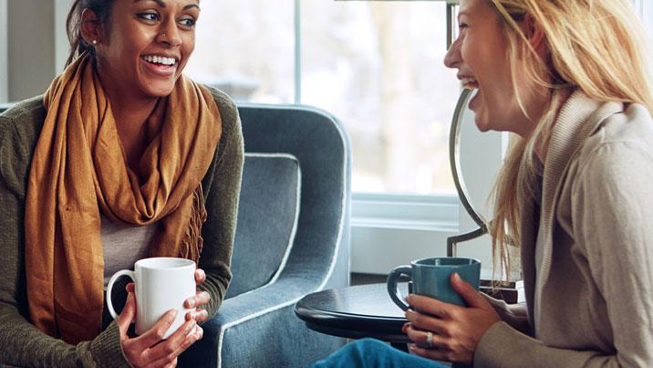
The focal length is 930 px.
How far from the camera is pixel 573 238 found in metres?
1.21

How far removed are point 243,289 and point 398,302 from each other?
2.21 feet

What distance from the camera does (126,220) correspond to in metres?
1.68

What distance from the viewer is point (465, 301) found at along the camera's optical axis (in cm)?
135

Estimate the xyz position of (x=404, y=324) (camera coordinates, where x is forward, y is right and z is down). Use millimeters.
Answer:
(1545, 130, 234)

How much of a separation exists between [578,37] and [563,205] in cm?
23

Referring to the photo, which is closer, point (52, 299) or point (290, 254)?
point (52, 299)

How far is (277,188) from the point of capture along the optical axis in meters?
2.16

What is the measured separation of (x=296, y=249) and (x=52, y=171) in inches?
26.8

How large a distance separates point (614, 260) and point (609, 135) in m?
0.16

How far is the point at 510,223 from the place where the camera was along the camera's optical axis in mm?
1484

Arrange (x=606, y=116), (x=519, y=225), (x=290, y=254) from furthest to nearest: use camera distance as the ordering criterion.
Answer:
(x=290, y=254) > (x=519, y=225) > (x=606, y=116)

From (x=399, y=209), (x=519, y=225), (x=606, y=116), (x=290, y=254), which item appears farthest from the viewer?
(x=399, y=209)

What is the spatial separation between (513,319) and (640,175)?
0.41 metres

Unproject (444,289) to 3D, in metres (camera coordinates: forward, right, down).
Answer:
(1.35, 0.17, 0.15)

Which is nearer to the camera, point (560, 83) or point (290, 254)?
point (560, 83)

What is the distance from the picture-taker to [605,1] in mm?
1249

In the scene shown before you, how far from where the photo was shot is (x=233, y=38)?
270cm

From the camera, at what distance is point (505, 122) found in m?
1.35

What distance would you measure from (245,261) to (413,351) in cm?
82

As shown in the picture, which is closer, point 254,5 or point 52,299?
point 52,299

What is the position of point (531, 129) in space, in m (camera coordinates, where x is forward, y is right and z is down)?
(1.36, 0.30, -0.08)

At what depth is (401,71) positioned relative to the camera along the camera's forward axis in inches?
102
